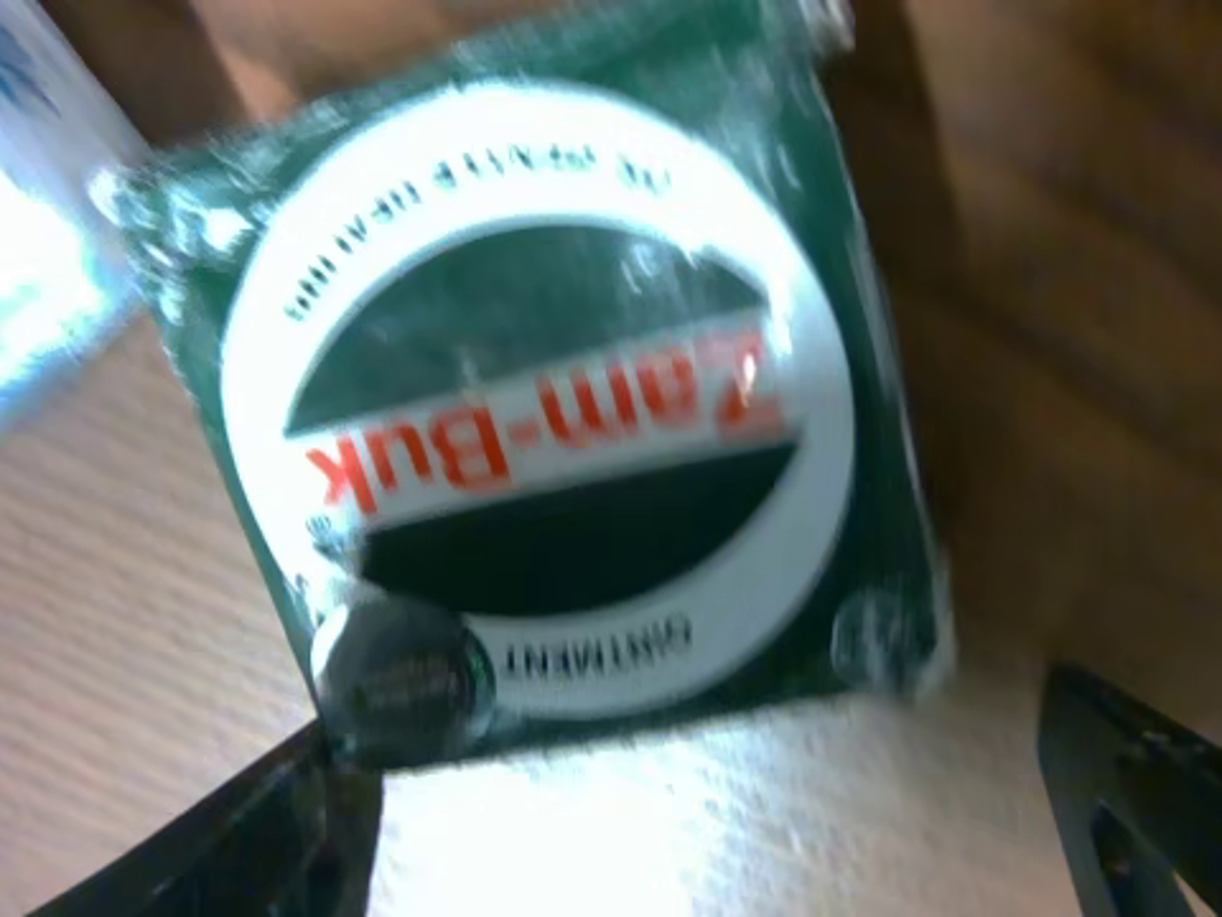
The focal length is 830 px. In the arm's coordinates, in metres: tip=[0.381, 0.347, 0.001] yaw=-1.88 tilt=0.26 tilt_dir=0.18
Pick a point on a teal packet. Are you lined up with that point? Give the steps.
Teal packet: pixel (507, 281)
Spot straight below the gripper: (692, 722)
Gap right in the image ≈ -0.011 m
Gap up in the image ≈ 0.053 m
Image right, in the arm's axes = (cos(yaw), sin(yaw)) = (cos(-1.88), sin(-1.88)) = (-0.304, -0.953)
Image up, in the arm's axes = (-sin(yaw), cos(yaw)) = (0.953, -0.304)
Move = gap right × image right + gap up × image up = -0.011 × (-0.304, -0.953) + 0.053 × (0.953, -0.304) = (0.054, -0.006) m
Target = tip + move = (0.381, 0.347) + (0.054, -0.006) = (0.435, 0.341) m
Length of the move = √(0.054² + (-0.006)²) = 0.054 m
Lined up (within 0.02 m)? 0.054 ≥ 0.02, so no
